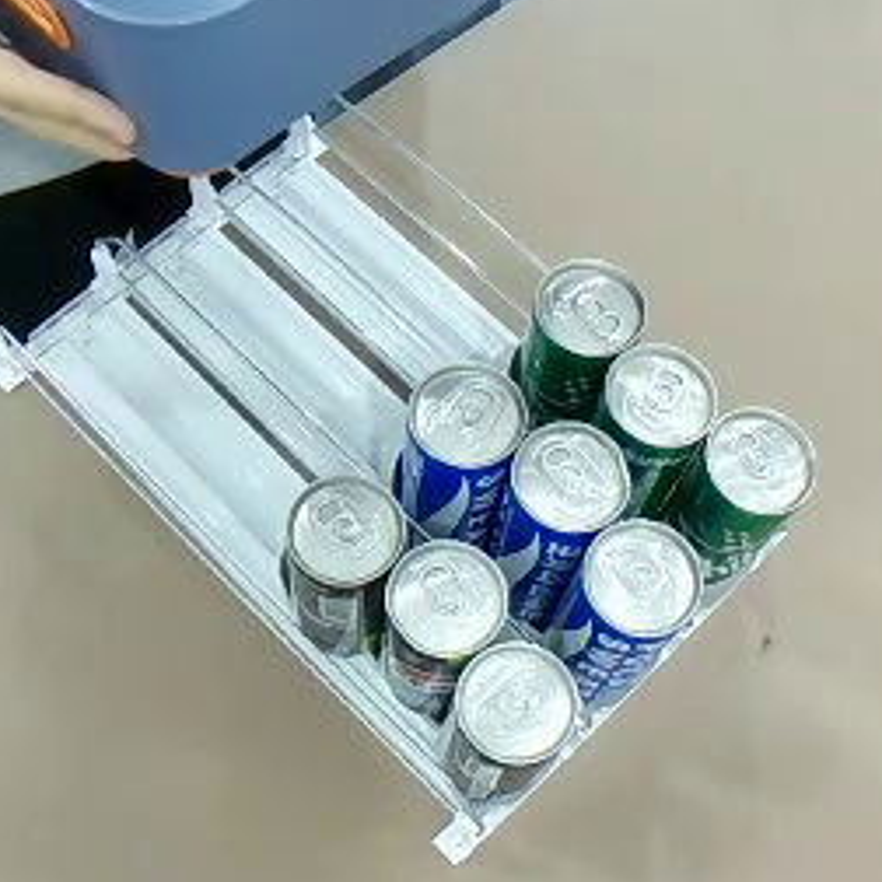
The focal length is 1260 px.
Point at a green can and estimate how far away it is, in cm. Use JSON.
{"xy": [750, 477], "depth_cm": 53.3}
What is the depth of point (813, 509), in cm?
68.2
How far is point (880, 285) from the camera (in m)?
0.728
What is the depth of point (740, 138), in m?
0.755
